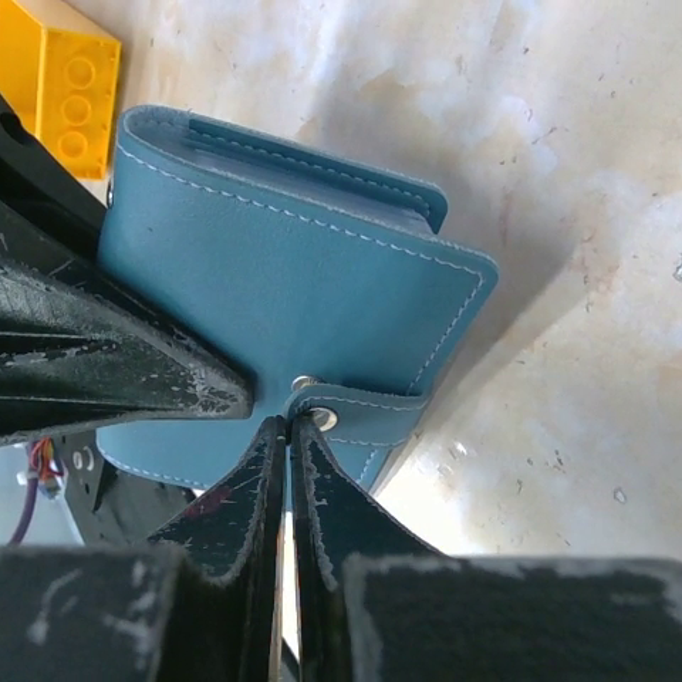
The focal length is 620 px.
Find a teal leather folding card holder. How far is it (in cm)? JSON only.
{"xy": [270, 240], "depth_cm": 12.0}
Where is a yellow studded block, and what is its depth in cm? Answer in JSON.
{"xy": [53, 63], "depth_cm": 25.9}
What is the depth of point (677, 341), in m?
0.112
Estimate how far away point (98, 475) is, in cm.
32.6
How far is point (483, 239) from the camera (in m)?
0.142
